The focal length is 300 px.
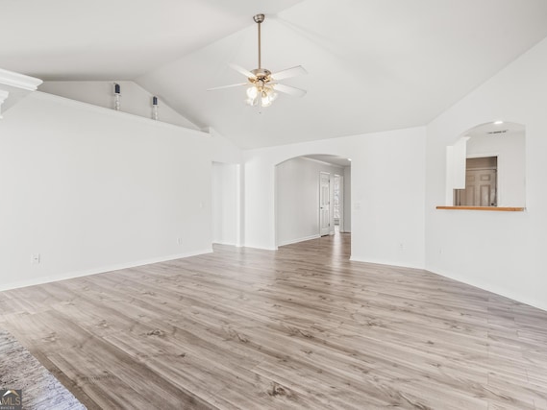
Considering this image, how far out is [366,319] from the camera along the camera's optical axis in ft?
9.57

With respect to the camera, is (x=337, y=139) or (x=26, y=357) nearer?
(x=26, y=357)

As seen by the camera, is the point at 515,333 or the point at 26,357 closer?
the point at 26,357

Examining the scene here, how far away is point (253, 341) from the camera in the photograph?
8.05 ft

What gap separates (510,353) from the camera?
2280mm

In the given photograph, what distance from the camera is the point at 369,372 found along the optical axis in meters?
2.02

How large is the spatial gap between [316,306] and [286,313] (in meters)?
0.38

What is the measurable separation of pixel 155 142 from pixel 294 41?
10.2ft

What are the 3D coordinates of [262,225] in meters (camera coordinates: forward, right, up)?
(7.23, -0.26, -0.48)

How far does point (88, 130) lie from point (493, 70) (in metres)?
5.59

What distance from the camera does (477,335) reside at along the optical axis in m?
2.58

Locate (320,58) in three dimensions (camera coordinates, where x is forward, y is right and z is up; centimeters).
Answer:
(401, 62, 195)

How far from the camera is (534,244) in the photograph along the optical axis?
3285mm

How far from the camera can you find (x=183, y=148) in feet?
19.8

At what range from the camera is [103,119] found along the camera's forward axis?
15.7ft

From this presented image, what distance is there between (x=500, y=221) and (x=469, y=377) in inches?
97.2

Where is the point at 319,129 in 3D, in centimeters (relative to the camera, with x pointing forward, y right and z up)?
(587, 89, 147)

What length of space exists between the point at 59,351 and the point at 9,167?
286 cm

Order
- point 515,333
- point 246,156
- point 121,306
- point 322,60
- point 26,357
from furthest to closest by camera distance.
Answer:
point 246,156, point 322,60, point 121,306, point 515,333, point 26,357

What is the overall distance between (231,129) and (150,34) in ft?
10.9

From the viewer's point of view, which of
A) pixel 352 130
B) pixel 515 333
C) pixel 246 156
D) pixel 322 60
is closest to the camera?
pixel 515 333

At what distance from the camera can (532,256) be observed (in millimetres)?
3317
